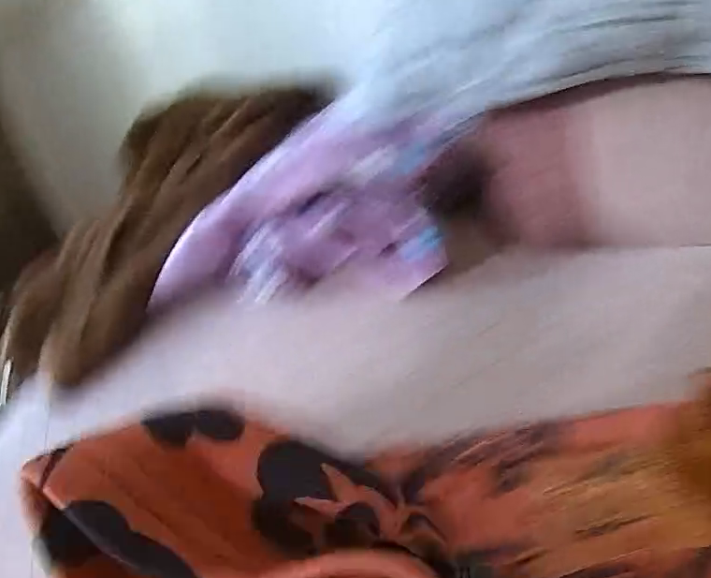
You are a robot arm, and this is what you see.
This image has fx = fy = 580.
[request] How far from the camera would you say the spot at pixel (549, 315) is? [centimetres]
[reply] 37.0 centimetres
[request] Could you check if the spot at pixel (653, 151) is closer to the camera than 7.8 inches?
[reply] Nope
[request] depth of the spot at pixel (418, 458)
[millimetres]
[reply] 277 millimetres
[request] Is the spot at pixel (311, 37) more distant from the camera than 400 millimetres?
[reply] Yep
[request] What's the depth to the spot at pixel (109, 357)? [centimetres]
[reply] 53.6 centimetres
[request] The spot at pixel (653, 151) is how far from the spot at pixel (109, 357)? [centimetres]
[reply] 53.5 centimetres
